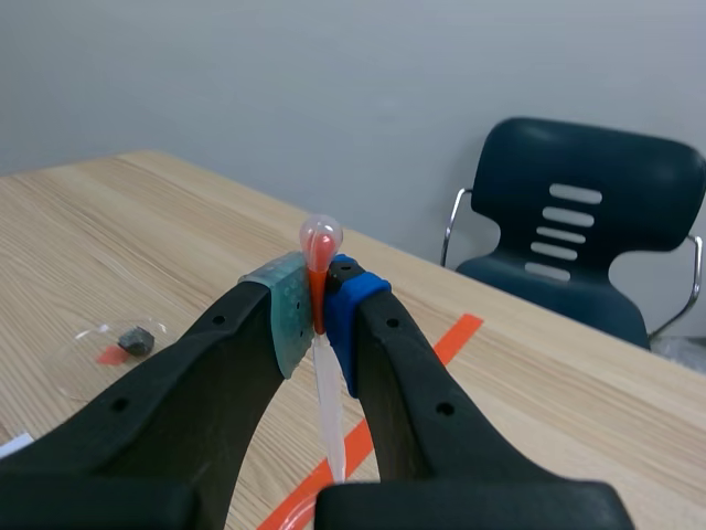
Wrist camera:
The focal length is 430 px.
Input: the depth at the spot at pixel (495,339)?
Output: ~403 mm
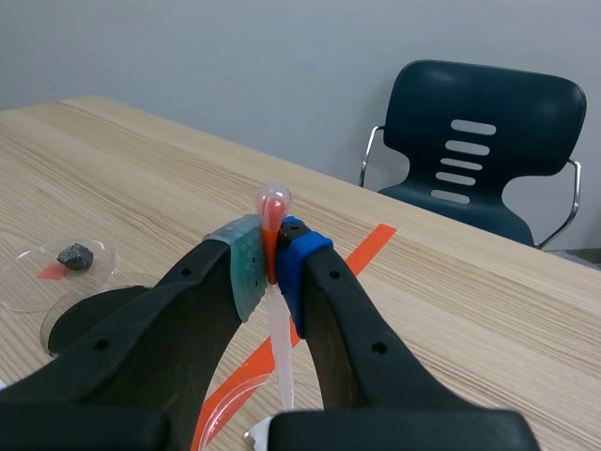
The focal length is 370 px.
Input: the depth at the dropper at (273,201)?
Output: ~116 mm
